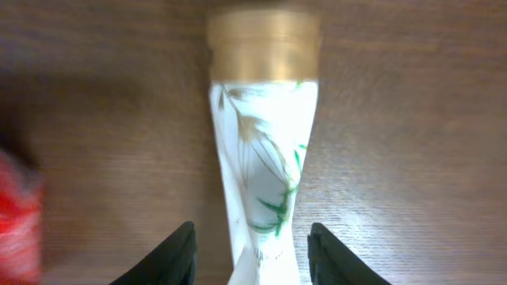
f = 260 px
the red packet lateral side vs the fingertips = left
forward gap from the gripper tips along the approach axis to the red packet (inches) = 1.7
